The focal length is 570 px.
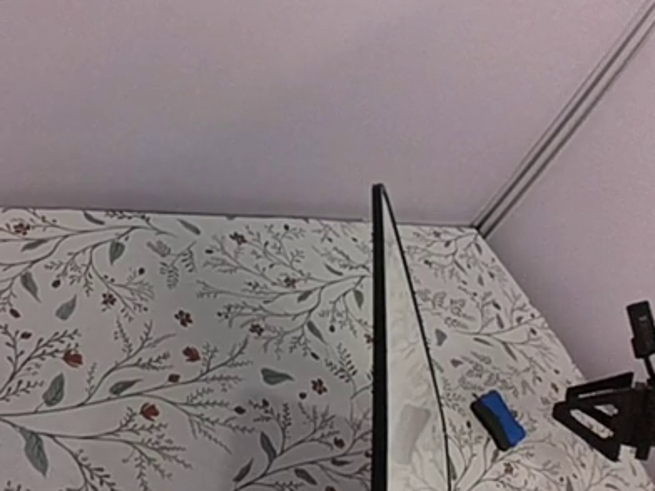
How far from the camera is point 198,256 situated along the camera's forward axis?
0.571m

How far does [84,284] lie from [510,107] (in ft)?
2.044

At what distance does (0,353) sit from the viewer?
0.378 meters

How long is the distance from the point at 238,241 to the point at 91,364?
243 millimetres

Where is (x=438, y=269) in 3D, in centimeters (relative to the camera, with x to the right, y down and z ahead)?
(15.9, 3.4, 80.4)

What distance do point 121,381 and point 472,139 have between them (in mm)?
591

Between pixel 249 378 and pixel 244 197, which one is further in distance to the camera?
pixel 244 197

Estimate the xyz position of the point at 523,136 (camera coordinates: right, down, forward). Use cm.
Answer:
(31.4, -17.4, 86.4)

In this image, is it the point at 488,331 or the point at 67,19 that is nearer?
the point at 67,19

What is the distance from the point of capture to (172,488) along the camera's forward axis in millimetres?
378

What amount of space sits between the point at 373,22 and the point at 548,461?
1.761ft

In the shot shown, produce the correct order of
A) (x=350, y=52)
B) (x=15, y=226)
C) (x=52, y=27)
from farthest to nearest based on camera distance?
(x=350, y=52)
(x=15, y=226)
(x=52, y=27)

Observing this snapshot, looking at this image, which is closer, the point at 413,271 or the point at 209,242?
the point at 209,242

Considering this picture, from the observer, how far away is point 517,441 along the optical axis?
1.936 ft

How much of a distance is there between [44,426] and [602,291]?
80.3 centimetres

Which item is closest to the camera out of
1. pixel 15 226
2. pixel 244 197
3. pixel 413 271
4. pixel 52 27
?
pixel 52 27

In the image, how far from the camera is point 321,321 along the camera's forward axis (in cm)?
59.6

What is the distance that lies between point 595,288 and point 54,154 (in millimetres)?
791

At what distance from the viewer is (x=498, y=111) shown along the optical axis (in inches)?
30.68

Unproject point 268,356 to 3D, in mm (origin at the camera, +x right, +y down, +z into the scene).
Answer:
(-55, 103, 522)

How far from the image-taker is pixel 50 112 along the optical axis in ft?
1.470

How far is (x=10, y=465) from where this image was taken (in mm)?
325

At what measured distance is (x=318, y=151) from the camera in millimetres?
660
